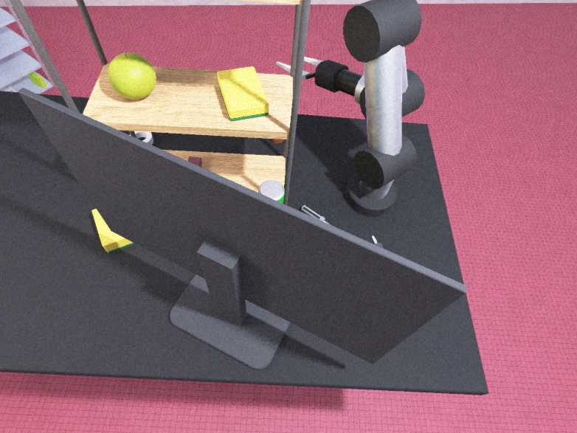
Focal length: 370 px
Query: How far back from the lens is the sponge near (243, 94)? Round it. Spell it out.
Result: twenty-six inches
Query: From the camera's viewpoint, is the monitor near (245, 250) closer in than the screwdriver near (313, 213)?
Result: yes
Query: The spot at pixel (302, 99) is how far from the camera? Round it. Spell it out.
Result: ninety-seven inches
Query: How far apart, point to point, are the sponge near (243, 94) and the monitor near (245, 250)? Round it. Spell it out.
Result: thirteen inches
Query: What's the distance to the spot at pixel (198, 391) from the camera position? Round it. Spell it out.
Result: fifty-nine inches
